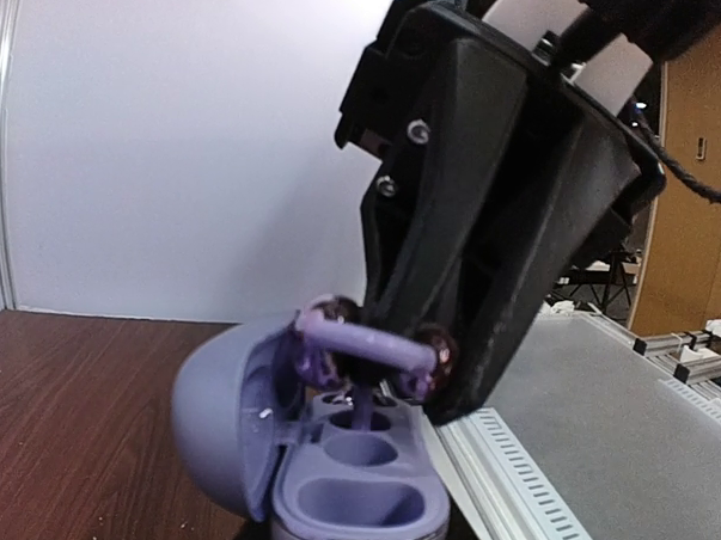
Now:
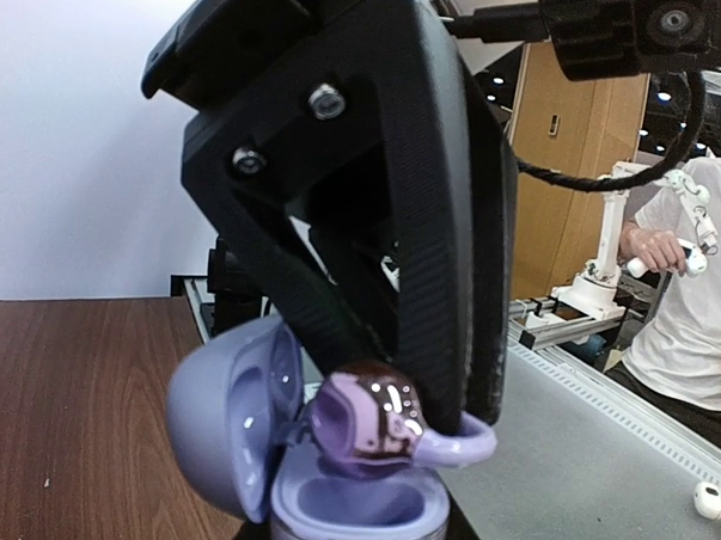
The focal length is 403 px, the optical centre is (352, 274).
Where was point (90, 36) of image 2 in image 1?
[256, 85]
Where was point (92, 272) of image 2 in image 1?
[265, 300]
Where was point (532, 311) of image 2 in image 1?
[687, 345]
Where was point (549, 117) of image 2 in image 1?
[695, 140]
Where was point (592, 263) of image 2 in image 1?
out of view
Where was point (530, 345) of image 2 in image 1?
[684, 379]
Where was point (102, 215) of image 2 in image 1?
[276, 248]
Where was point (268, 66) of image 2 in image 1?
moved
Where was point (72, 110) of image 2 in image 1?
[244, 152]
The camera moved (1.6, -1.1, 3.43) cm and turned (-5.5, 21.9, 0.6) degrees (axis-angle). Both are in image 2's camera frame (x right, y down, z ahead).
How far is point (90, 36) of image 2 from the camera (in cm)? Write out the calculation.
Match in image 1: (256, 85)
Lens distortion: too large to triangulate
Estimated depth ≈ 44.5 cm
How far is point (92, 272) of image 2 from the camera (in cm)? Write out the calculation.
Match in image 1: (265, 300)
Lens distortion: too large to triangulate
Estimated depth ≈ 56.8 cm
